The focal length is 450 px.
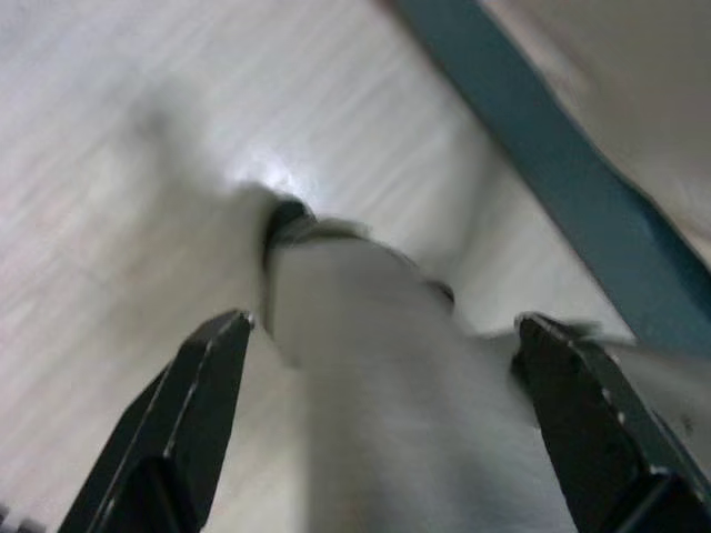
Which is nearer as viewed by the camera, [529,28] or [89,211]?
[529,28]

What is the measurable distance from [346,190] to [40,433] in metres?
0.49

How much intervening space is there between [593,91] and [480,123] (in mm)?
247

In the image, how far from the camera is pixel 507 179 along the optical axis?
63.0 centimetres

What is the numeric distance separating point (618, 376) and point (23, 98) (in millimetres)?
658

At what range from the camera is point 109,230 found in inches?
21.78

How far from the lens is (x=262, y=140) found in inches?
22.36

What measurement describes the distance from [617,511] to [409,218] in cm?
54.3

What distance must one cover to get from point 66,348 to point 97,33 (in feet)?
1.25

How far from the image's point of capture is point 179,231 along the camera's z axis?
1.847ft

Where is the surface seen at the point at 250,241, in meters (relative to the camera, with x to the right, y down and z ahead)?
(-0.135, -0.028, 0.576)

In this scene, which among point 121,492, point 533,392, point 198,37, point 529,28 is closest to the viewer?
point 121,492

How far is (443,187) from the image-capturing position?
2.013 feet

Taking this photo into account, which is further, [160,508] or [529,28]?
[529,28]

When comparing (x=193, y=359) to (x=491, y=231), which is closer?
(x=193, y=359)

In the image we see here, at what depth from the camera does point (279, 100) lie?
56.4 cm

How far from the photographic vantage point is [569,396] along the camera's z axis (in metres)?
0.09

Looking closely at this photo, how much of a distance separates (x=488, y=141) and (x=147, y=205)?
451 mm

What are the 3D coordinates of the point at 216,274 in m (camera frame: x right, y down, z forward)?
(-0.178, 0.014, 0.573)

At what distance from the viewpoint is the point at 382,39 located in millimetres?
569

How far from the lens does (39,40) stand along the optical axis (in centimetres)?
52.2

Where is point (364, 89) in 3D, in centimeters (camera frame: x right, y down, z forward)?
(1.0, -22.1, 57.5)

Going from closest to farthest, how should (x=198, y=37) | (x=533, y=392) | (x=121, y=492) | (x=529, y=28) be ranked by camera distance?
(x=121, y=492)
(x=533, y=392)
(x=529, y=28)
(x=198, y=37)
